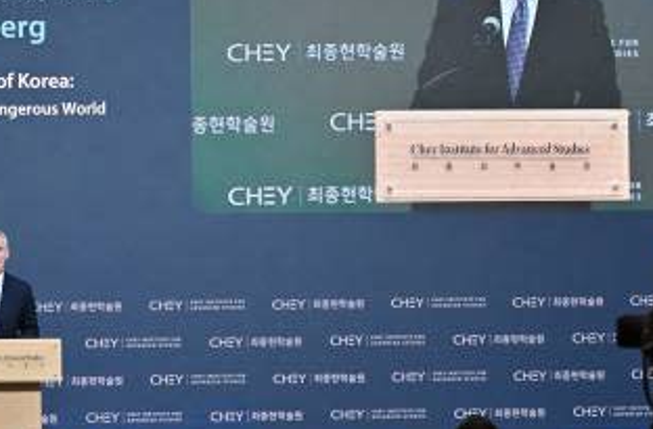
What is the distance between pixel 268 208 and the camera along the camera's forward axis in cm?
2052

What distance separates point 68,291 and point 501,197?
2304mm

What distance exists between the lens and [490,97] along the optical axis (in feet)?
67.2

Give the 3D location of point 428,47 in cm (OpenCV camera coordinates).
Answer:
(53, -87, 2058)

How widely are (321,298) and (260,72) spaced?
1.23m

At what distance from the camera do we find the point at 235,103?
67.1 ft

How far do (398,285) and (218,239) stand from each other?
0.97 meters

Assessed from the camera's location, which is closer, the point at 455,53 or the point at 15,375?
the point at 15,375

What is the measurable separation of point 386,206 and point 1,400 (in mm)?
3853

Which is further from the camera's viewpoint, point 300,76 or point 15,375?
point 300,76

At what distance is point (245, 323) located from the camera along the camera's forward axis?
20.5m

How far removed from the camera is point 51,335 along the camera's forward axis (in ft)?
66.6

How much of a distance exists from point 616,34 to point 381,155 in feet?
4.61

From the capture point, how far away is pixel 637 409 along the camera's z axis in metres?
20.7

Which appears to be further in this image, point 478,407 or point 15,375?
point 478,407

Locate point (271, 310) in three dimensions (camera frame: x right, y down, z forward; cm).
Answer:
(-29, 50, 2057)

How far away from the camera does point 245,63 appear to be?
20464 millimetres

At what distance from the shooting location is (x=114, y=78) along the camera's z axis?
2049 cm

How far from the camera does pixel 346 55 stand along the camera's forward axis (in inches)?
808

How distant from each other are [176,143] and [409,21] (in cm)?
137

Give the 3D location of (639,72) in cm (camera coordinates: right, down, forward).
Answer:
(164, -74, 2073)
